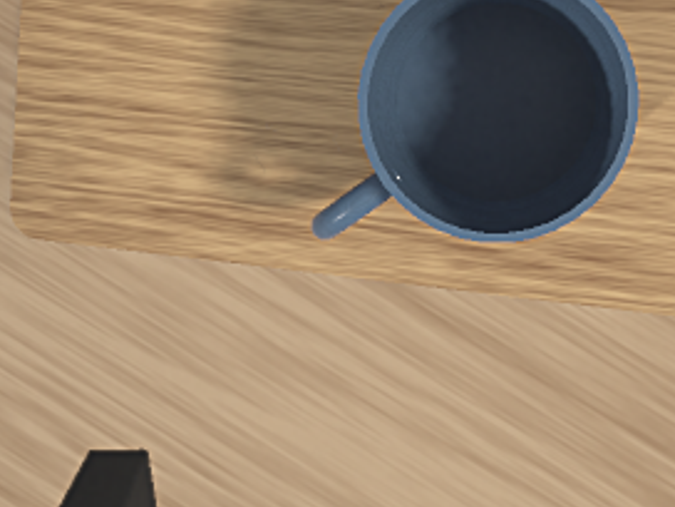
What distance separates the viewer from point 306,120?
373 millimetres

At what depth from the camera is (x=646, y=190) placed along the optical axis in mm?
354

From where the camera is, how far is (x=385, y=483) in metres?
0.395

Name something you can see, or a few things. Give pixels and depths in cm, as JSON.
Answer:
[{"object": "mug", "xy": [492, 105], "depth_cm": 35.5}]

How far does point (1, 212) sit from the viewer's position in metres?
0.405

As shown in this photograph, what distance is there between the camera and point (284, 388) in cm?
39.6

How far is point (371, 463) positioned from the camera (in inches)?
15.55

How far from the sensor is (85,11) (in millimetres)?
381
